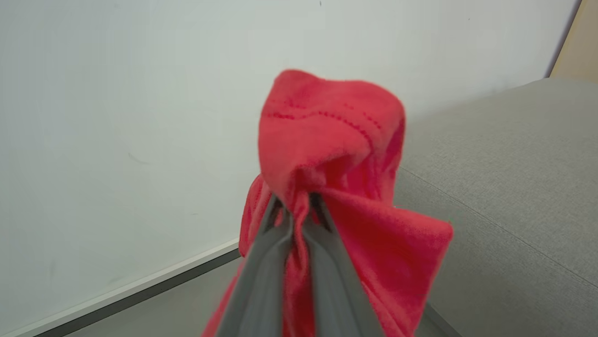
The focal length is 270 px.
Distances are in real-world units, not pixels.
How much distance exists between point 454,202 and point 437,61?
530 mm

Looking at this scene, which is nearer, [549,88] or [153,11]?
[153,11]

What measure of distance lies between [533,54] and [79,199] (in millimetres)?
1608

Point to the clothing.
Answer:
[334,140]

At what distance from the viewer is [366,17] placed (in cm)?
61.1

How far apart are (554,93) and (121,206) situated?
1.213 m

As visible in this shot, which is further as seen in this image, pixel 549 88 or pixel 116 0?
pixel 549 88

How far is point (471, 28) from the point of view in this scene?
81.9 cm

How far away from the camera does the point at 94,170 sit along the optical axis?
1.503ft

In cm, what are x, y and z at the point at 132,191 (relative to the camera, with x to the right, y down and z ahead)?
(-32.6, 4.5, 51.1)

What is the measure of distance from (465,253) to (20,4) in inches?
29.28

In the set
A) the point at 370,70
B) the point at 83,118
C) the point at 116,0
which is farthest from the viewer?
the point at 370,70

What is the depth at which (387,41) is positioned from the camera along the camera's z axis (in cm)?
67.3

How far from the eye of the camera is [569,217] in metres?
0.394

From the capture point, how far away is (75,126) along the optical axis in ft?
1.358

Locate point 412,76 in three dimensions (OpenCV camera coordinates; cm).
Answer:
(32.9, -26.8, 78.3)

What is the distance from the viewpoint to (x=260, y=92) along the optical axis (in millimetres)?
558

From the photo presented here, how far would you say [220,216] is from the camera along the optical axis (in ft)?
2.139
